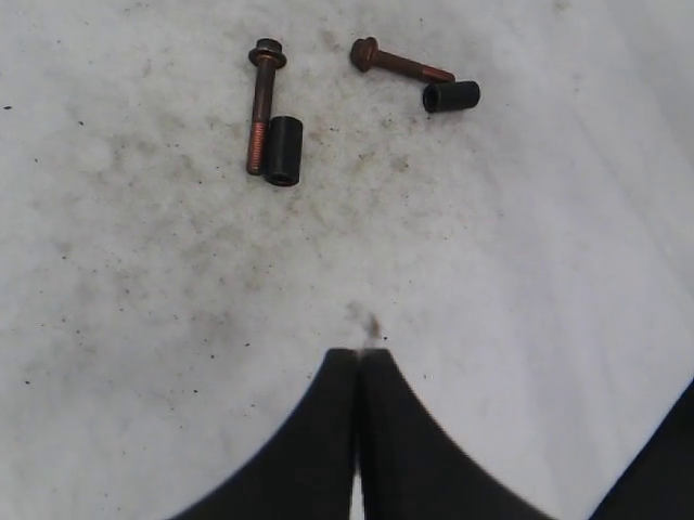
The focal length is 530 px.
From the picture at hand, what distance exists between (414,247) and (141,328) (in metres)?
0.154

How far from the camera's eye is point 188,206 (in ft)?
0.863

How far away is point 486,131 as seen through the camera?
359mm

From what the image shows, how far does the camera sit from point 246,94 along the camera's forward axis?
0.291 m

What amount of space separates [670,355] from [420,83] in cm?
25.8

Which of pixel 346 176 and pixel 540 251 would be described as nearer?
pixel 346 176

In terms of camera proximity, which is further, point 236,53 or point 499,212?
point 499,212

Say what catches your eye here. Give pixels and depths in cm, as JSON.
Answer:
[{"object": "desk", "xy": [142, 304], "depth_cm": 24.3}]

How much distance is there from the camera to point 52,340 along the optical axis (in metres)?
0.226

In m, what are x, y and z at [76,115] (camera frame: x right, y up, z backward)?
(-0.126, 0.057, -0.251)

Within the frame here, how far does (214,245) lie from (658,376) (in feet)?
1.021

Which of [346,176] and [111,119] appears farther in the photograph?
[346,176]

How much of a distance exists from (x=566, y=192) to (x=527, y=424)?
0.160 meters

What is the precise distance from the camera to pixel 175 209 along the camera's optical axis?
260mm

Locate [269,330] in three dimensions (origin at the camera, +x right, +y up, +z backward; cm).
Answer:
(-3.9, -4.7, -26.5)

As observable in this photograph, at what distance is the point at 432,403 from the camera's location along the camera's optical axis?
0.293m

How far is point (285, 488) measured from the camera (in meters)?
0.066

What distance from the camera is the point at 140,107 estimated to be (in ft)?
0.869
